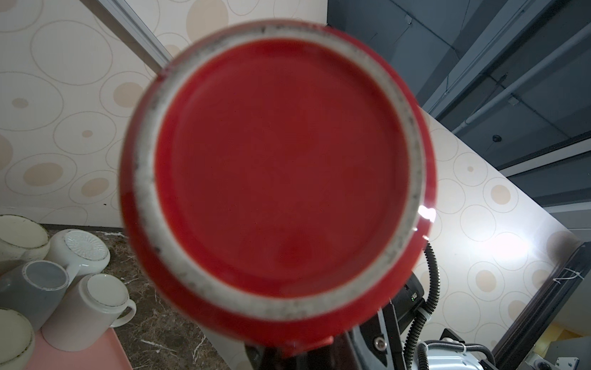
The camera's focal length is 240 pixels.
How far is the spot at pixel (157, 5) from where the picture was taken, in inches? 17 inches
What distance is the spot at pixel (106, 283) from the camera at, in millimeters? 430 millimeters
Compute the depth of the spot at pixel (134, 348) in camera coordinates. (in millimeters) 476 millimeters
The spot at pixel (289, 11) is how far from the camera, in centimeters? 68 centimeters
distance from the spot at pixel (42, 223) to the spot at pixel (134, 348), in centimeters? 35 centimeters
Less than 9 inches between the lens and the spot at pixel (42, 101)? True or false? false
